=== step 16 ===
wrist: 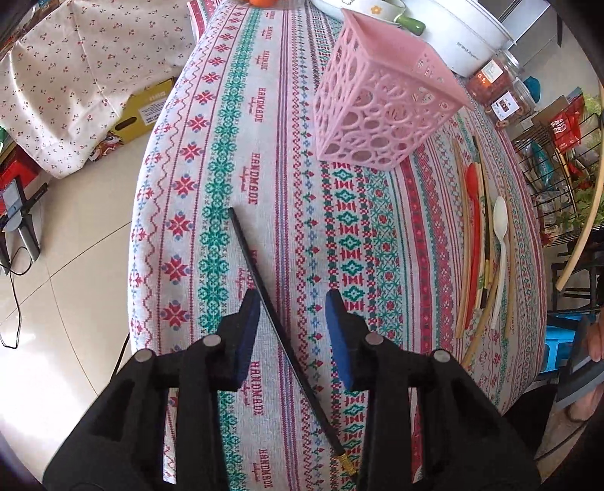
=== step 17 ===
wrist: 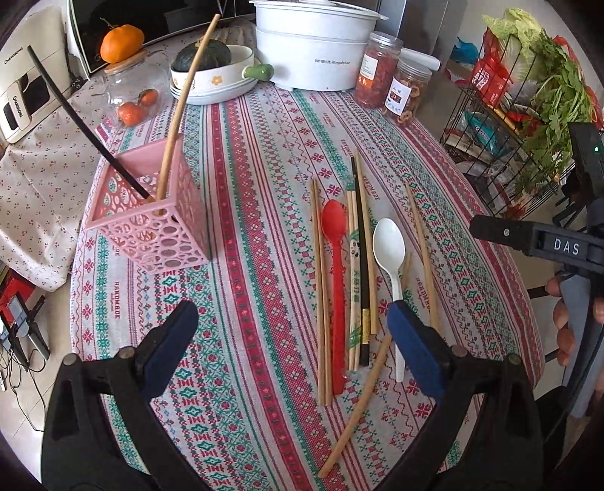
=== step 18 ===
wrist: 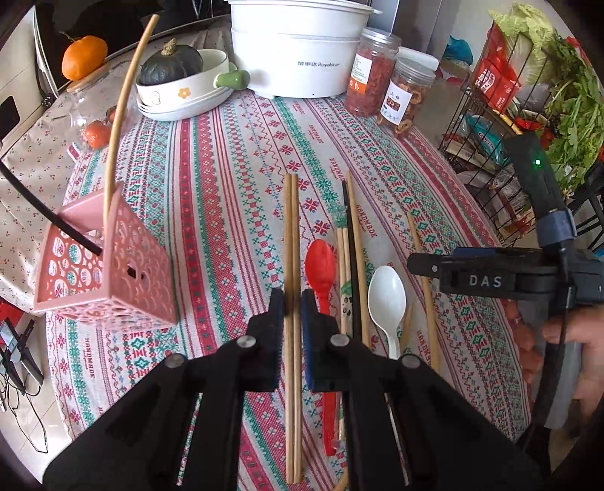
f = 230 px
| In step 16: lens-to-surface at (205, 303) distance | 12.9 centimeters |
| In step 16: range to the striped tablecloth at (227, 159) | 15.3 centimeters |
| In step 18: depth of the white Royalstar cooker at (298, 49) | 23.5 centimeters |
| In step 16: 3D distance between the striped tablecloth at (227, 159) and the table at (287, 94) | 8.6 centimeters |
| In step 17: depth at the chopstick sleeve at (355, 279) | 20.4 centimeters |
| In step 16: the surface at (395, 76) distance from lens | 8.5 centimeters |
